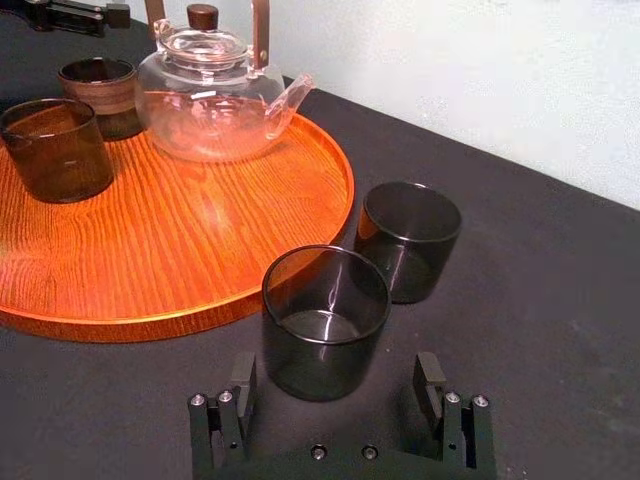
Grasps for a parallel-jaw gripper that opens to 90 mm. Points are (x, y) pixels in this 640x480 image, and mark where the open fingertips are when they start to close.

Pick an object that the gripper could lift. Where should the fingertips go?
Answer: [[243, 311], [400, 335]]

